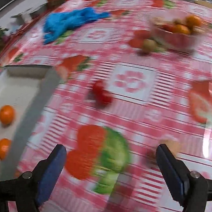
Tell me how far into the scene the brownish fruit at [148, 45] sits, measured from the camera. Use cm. about 22.0 cm
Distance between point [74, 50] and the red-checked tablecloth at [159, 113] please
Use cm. about 23.3 cm
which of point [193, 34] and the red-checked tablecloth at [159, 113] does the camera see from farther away point [193, 34]
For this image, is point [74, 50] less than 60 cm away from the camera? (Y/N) Y
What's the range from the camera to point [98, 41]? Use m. about 0.293 m
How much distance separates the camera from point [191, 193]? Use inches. about 2.0 in
